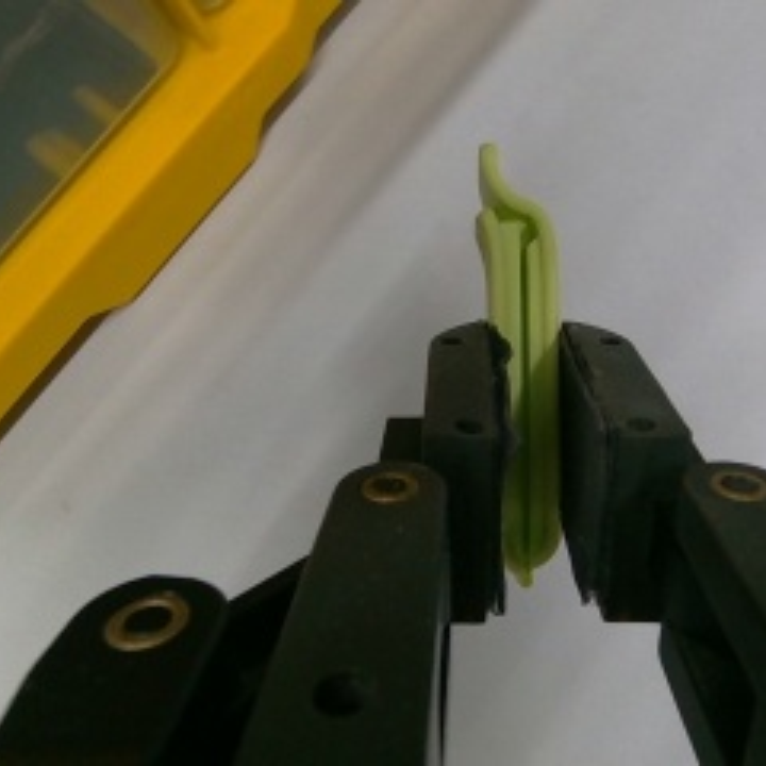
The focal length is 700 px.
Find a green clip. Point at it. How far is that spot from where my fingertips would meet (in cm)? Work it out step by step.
Where the fingertips would meet: at (538, 429), depth ≈ 11.4 cm
Green clip: at (528, 397), depth ≈ 9.6 cm
Ahead = object depth - fingertip depth = 9.6 - 11.4 = -1.8 cm
Right of the fingertips ≈ -0.3 cm
Down from the fingertips ≈ -0.6 cm
Straight-line distance = √(ahead² + right² + down²) = √((-1.8)² + (-0.3)² + (-0.6)²) = 1.9 cm
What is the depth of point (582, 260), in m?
0.16
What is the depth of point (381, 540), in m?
0.06
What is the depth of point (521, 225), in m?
0.10
